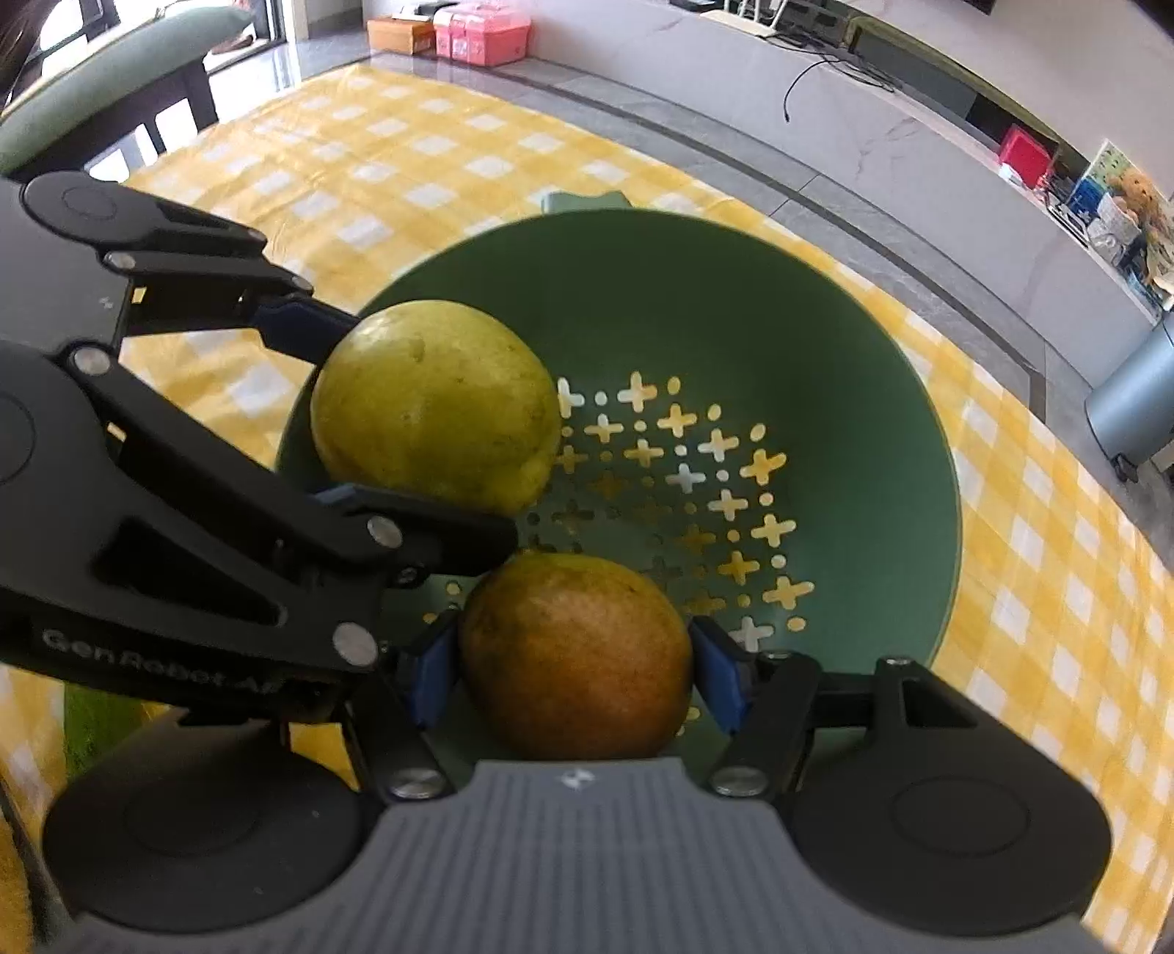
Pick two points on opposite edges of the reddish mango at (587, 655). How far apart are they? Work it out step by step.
Physical span ~ 5.2 cm
Endpoints: (459, 655), (692, 655)
Apparent span = 692 - 459 = 233 px
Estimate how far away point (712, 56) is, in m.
1.140
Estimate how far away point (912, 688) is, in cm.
7.5
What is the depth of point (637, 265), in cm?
19.1
